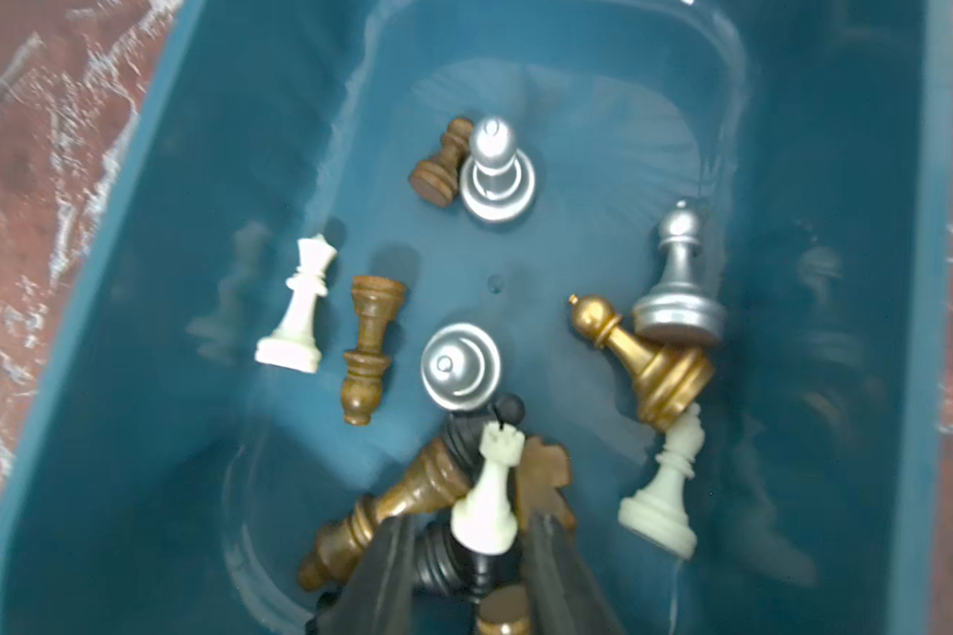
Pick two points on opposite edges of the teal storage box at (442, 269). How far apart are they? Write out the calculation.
True span ≈ 17.0 cm
Edge pixels: (83, 269), (945, 269)
Apparent span = 945 − 83 = 862 px
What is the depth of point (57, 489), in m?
0.104
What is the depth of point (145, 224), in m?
0.114
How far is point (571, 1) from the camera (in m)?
0.174
